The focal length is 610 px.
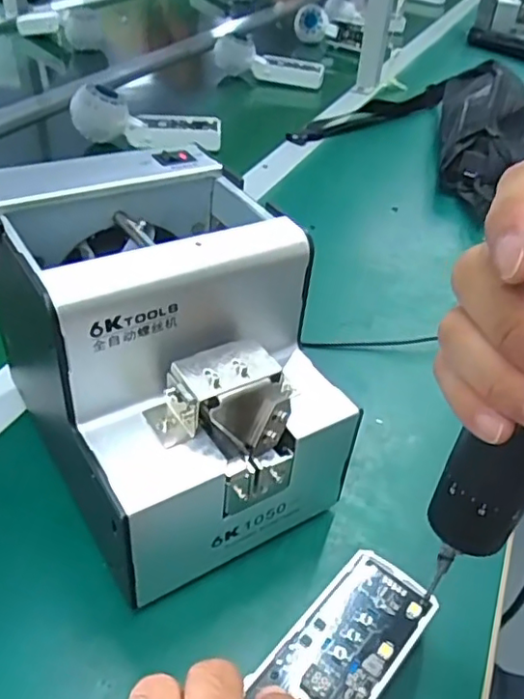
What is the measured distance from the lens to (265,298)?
0.320 meters

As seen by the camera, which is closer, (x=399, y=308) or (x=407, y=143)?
(x=399, y=308)

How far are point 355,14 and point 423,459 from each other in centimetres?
113.3

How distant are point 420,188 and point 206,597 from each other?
1.789ft

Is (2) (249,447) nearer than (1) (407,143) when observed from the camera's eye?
Yes

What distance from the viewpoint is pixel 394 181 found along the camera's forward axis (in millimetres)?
698

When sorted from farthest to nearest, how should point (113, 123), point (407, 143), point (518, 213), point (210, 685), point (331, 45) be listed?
point (331, 45)
point (407, 143)
point (113, 123)
point (210, 685)
point (518, 213)

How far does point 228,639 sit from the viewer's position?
0.926ft

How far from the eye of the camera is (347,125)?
0.803 m

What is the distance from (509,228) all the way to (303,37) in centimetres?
110.2

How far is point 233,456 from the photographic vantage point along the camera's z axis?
0.268 metres

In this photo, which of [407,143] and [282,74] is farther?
[282,74]

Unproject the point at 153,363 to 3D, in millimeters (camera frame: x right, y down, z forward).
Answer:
(-50, 7, 288)

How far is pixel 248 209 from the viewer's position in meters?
0.321

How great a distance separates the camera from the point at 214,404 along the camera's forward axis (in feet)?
0.861

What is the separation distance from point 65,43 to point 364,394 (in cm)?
88.8

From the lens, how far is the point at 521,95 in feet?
2.565

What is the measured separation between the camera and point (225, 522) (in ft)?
0.944

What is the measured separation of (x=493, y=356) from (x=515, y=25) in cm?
127.9

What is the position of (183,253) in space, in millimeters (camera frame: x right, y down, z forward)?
(-34, -41, 268)

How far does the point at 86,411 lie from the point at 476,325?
0.575 feet

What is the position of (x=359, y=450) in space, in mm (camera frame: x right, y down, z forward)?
(62, 64, 380)

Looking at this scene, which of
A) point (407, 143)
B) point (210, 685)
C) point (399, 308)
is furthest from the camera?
point (407, 143)
